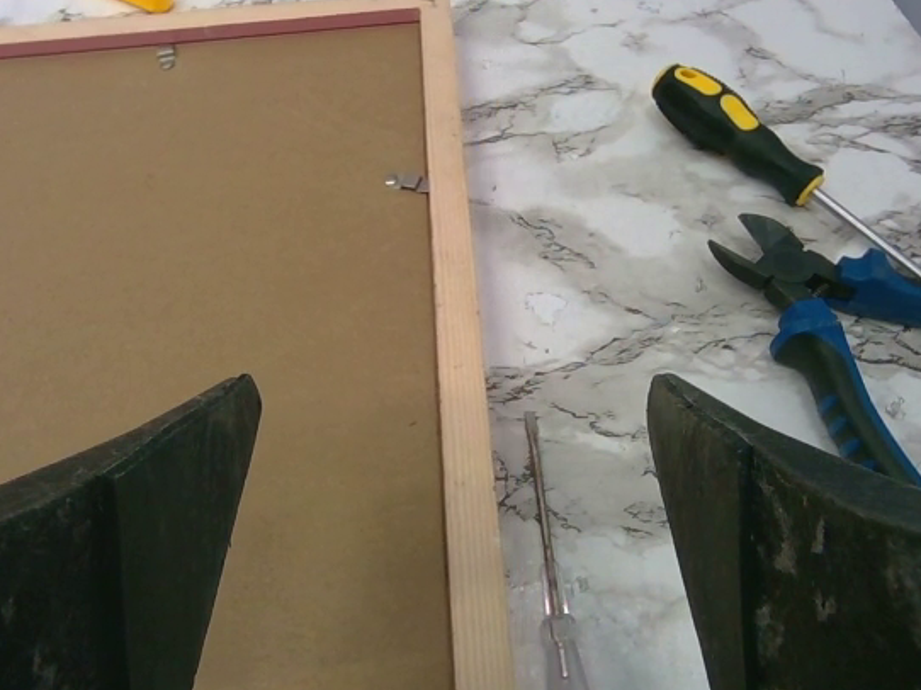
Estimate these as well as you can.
Operator: The small screwdriver near (704, 109), relative to the gripper: left side or right side?
Robot: right
Operator: Determine whether the small metal clip near (406, 182) or the thin metal rod near (821, 197) is closer to the gripper's fingertip.
Robot: small metal clip
Operator: Would moving the gripper 0.08 m in its pointing direction leave it still before the small screwdriver near (704, 109)?
Robot: Yes.
